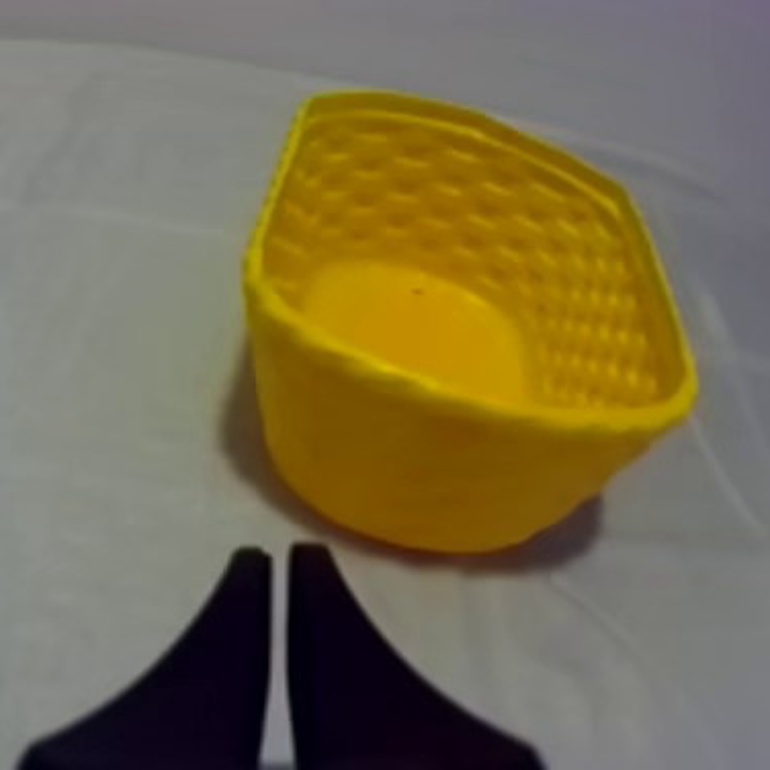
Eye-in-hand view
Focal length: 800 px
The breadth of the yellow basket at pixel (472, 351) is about 16cm.
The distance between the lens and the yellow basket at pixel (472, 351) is 42cm.
